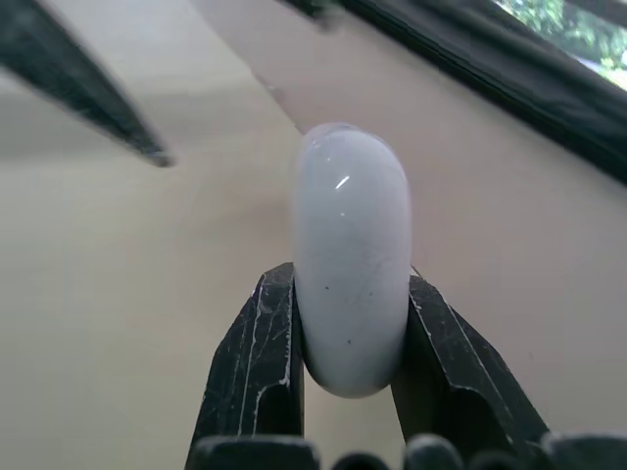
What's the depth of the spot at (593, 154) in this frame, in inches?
about 13.6 in
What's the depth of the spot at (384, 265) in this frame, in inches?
about 2.6 in
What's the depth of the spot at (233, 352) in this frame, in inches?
about 2.4 in
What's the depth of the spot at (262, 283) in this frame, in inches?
about 3.1 in
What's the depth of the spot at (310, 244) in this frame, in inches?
about 2.7 in
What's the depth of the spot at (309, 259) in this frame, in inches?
about 2.7 in
